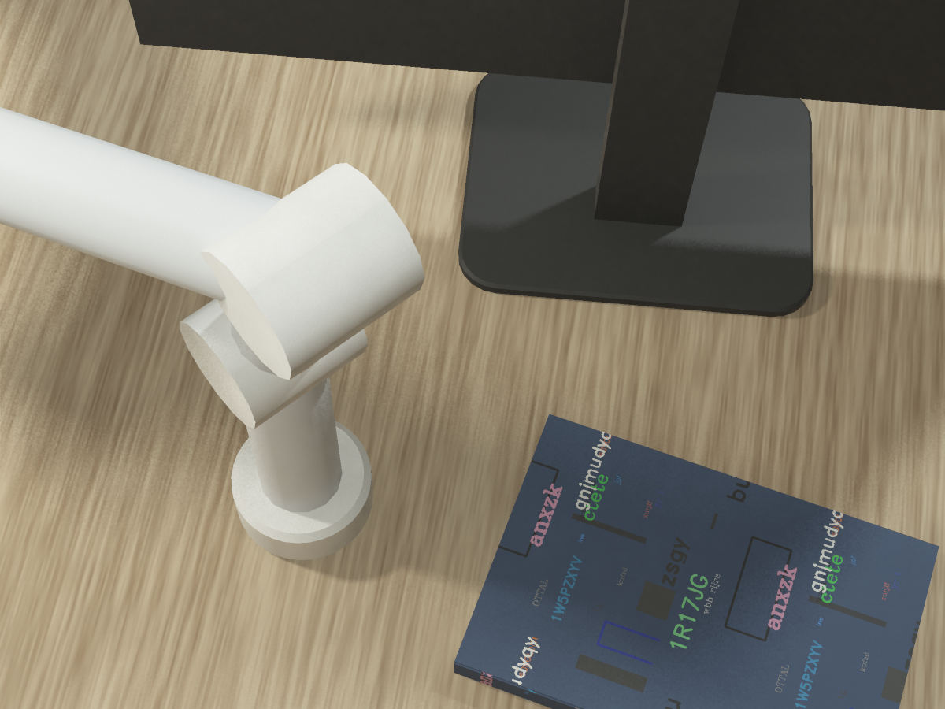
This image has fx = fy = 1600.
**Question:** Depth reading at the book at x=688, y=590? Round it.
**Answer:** 88 cm

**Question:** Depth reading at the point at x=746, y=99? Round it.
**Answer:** 105 cm

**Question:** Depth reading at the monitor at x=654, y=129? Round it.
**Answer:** 91 cm

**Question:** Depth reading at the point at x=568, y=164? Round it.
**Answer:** 102 cm

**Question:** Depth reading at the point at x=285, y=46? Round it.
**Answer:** 92 cm

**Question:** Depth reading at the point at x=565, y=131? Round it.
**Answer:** 103 cm

